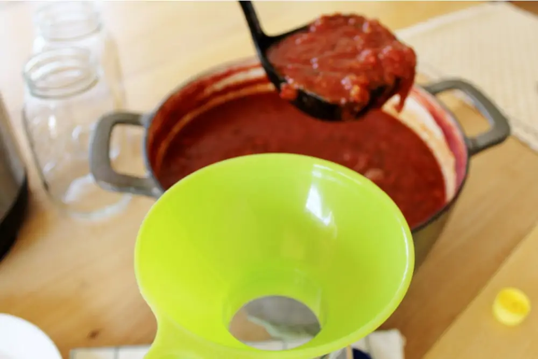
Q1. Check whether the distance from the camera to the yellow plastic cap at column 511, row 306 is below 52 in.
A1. yes

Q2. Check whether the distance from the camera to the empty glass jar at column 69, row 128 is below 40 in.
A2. yes

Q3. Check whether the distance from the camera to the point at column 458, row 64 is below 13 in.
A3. no

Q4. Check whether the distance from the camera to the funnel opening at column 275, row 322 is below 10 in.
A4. no

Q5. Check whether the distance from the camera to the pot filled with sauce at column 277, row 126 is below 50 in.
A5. yes

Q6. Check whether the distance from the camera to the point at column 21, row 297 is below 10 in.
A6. no

